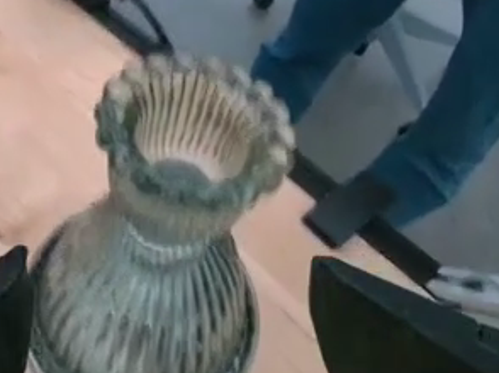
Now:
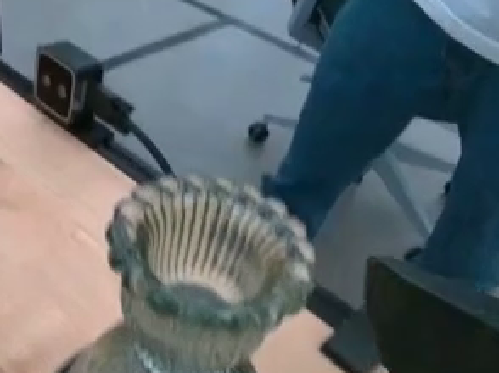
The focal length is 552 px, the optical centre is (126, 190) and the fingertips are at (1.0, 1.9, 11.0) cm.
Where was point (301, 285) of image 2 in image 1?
[279, 168]
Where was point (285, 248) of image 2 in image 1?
[268, 132]
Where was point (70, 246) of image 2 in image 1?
[63, 114]
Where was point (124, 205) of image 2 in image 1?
[113, 86]
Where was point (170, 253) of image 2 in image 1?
[157, 132]
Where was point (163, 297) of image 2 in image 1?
[147, 177]
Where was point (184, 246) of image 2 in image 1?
[171, 126]
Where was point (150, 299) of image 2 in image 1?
[134, 177]
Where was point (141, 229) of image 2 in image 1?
[129, 109]
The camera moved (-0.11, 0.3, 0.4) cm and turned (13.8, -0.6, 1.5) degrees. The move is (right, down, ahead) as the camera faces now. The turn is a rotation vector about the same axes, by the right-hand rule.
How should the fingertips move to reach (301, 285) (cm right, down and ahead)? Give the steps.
Same point in image 1: (279, 168)
Lens distortion: small
Without the rotation = (279, 168) rotated by (-13.8, 0.6, -1.5) degrees = (289, 298)
Parallax in y = 298 - 285 = 13 px
Pixels from centre = 298 - 190 = 108 px
Depth = (focal length · move down - pixels from centre · move ahead) / parallax = (552 · 0.3 - 108 · 0.4) / 13 = (165.6 - 43.2) / 13 = 122.4 / 13 = 9.4 cm
Right of the camera = (x - centre x) · depth / focal length = (301 - 126) · 9.4 / 552 = 3.0 cm
Down from the camera = (y - centre y) · depth / focal length = (285 - 190) · 9.4 / 552 = 1.6 cm
Offset = (right, down, depth) - fingertips = (3.0, 1.6, 9.4) - (1.0, 1.9, 11.0) = (2.0, -0.3, -1.6) cm
Between the fingers? maybe
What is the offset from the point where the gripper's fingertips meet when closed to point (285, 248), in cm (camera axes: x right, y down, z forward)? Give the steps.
Same point in image 1: (268, 132)
Lens distortion: small
Without the rotation = (268, 132) rotated by (-13.8, 0.6, -1.5) degrees = (275, 262)
Parallax in y = 262 - 248 = 14 px
Pixels from centre = 262 - 190 = 72 px
Depth = (focal length · move down - pixels from centre · move ahead) / parallax = (552 · 0.3 - 72 · 0.4) / 14 = (165.6 - 28.8) / 14 = 136.8 / 14 = 9.8 cm
Right of the camera = (x - centre x) · depth / focal length = (285 - 126) · 9.8 / 552 = 2.8 cm
Down from the camera = (y - centre y) · depth / focal length = (248 - 190) · 9.8 / 552 = 1.0 cm
Offset = (right, down, depth) - fingertips = (2.8, 1.0, 9.8) - (1.0, 1.9, 11.0) = (1.8, -0.9, -1.2) cm
Between the fingers? maybe
